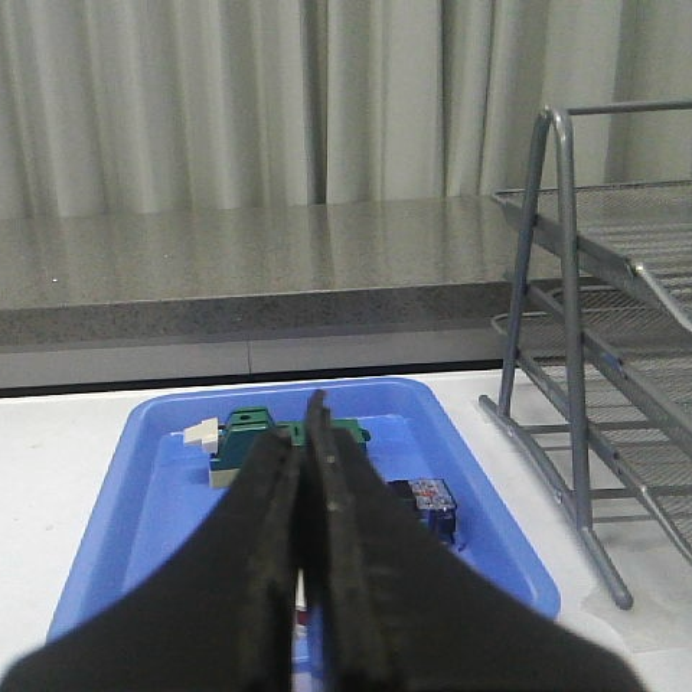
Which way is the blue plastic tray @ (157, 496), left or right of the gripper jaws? left
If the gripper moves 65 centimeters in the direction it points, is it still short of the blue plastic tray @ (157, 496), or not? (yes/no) no
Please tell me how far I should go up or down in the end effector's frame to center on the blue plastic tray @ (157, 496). down: 23.7 centimeters
